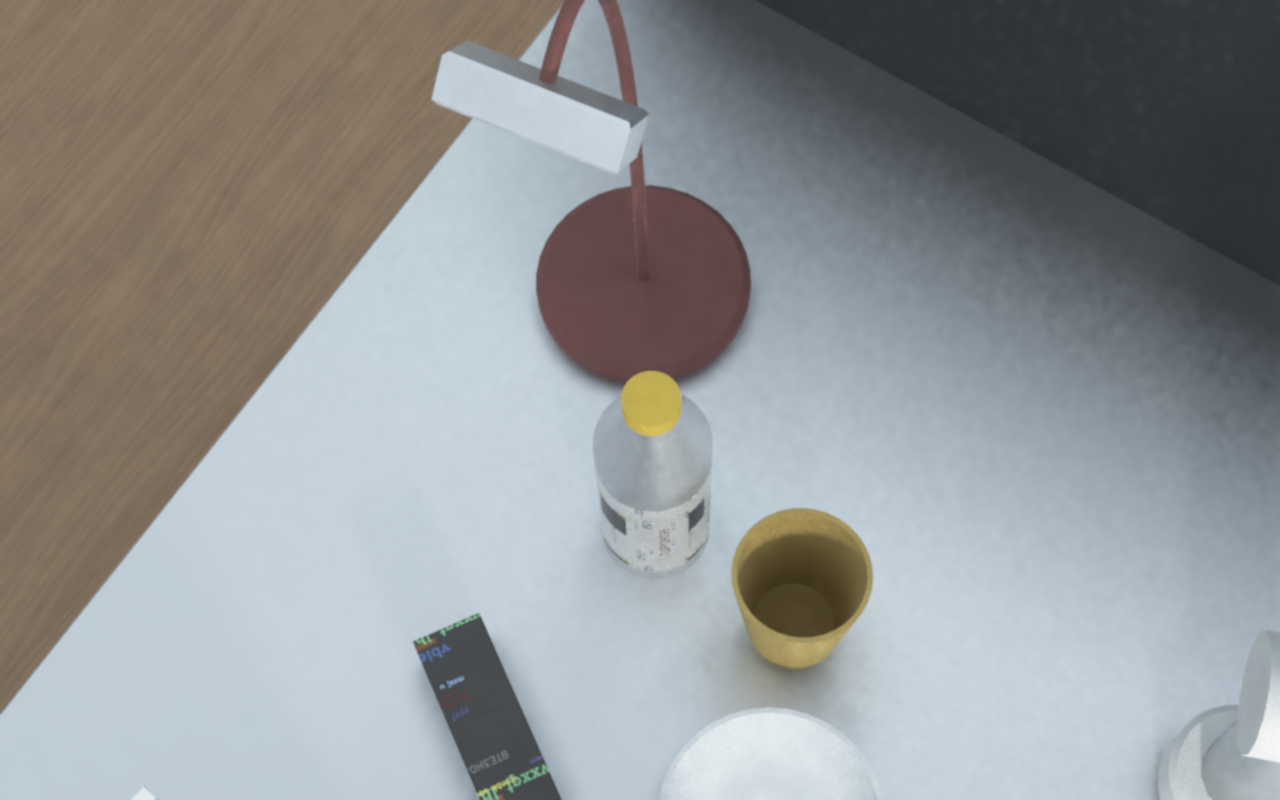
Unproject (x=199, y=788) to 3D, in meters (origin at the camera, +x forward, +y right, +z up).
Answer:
(1.156, -0.246, -0.217)

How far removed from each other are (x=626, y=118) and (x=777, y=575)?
0.376 metres

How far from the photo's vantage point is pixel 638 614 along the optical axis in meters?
1.190

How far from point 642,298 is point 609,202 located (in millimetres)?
69

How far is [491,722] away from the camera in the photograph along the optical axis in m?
1.124

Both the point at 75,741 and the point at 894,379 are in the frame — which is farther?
the point at 894,379

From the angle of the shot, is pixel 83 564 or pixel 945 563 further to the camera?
pixel 83 564

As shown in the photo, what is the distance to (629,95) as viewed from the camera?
1.037 metres

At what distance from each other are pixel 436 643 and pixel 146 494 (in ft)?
2.797

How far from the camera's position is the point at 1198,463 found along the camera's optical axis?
4.002ft

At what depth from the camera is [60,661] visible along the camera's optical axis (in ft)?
3.889

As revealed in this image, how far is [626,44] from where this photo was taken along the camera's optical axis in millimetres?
985

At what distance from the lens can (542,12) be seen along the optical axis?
6.939ft

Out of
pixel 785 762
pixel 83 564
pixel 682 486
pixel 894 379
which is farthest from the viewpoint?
pixel 83 564

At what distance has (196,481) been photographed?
4.024 ft

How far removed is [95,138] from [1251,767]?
1410mm

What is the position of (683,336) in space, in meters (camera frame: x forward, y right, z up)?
(1.238, 0.026, 0.038)
